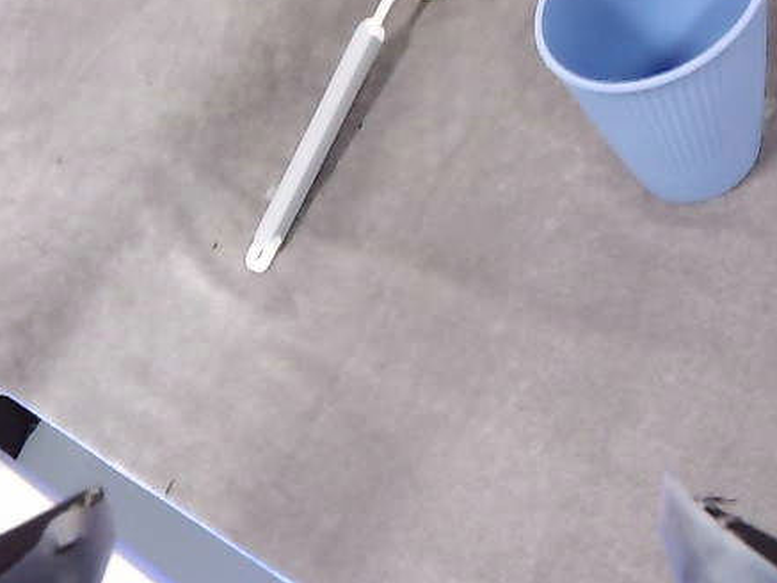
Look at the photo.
**Is the statement 'the ribbed blue cup at pixel (651, 18) is to the right of the gripper, as the camera sees it' true or false?
[A] false [B] true**
[B]

**If I'm looking into the lens and want the ribbed blue cup at pixel (651, 18) moved next to the brush handle at pixel (358, 55), do I move it to my left or right?
[A] right [B] left**
[A]

